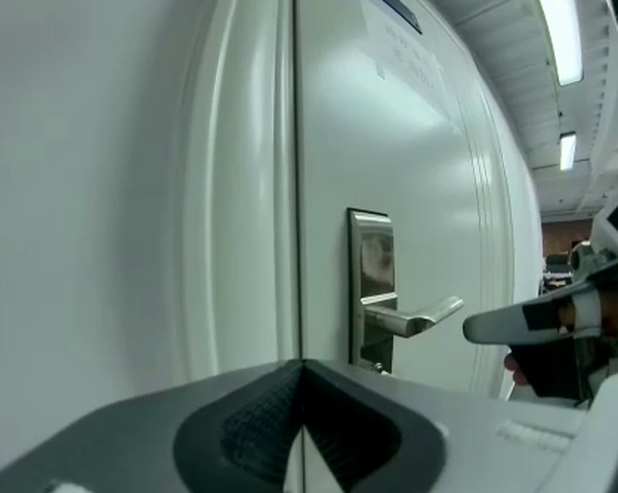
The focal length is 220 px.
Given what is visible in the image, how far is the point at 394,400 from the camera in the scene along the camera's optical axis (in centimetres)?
6.2

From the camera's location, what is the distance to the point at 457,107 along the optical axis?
51.1cm

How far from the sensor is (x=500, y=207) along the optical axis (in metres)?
0.677

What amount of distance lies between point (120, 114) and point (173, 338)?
0.586ft

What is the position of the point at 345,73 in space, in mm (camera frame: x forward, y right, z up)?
(258, 50, 235)

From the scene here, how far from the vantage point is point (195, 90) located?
0.141 meters

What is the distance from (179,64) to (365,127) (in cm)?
22.3

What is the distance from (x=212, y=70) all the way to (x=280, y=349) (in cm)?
24.6

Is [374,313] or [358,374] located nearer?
[358,374]

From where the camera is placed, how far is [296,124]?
21.3 cm

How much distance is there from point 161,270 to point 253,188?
0.096m

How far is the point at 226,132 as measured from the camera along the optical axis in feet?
0.519

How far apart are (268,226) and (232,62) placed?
15.2cm

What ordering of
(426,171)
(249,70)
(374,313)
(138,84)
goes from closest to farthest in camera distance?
1. (138,84)
2. (249,70)
3. (374,313)
4. (426,171)

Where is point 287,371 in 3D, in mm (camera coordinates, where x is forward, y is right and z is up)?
(93, -10, -57)

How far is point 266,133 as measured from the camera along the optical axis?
7.45 inches

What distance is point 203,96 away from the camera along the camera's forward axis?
14.1cm

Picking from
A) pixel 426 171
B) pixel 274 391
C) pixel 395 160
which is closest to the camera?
pixel 274 391

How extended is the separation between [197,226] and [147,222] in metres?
0.042

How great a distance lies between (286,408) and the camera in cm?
8.4

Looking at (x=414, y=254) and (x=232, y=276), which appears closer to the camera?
(x=232, y=276)

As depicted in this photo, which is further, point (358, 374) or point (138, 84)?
point (138, 84)

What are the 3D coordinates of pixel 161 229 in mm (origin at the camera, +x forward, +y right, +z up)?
(145, -107, 13)
